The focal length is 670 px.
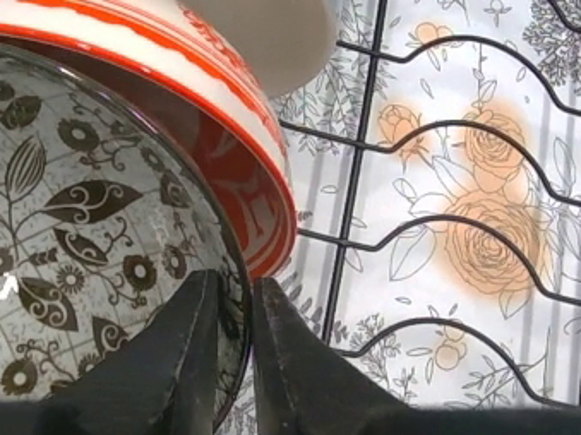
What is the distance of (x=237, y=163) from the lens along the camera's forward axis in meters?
0.142

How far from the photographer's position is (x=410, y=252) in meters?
0.253

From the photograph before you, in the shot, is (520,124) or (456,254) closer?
(456,254)

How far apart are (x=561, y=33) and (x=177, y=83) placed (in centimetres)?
22.7

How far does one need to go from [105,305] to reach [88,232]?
0.018 meters

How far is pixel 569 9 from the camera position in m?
0.298

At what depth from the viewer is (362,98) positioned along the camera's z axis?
26.4 cm

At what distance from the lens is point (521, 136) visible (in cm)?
27.7

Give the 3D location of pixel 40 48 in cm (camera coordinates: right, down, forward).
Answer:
(-4.5, -3.0, 11.8)

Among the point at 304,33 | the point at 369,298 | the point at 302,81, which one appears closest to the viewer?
the point at 304,33

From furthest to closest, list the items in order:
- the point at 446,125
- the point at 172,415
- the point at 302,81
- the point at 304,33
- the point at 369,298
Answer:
the point at 446,125 → the point at 369,298 → the point at 302,81 → the point at 304,33 → the point at 172,415

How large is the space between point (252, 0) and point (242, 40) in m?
0.017

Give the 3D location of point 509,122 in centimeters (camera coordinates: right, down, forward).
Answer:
(8.8, -3.8, 27.7)

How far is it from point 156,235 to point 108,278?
0.017 m

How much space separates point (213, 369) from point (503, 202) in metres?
0.176

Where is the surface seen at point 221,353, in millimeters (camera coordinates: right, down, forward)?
(-14, 27, 135)

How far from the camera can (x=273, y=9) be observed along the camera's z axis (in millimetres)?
160

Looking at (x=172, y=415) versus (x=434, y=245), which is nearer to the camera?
(x=172, y=415)

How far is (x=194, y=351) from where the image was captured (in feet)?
0.327

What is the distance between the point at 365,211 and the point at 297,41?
96mm

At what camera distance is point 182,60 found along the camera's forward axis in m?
0.125

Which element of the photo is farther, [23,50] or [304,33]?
[304,33]

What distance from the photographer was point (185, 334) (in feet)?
0.342
